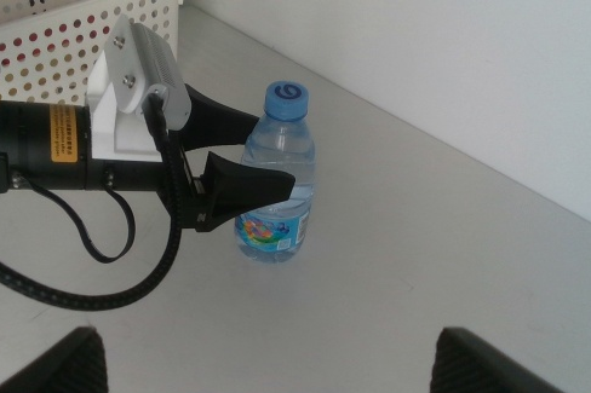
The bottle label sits 346 mm from the gripper's fingertips.
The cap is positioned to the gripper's right.
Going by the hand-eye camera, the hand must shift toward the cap up.
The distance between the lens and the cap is 402 mm.
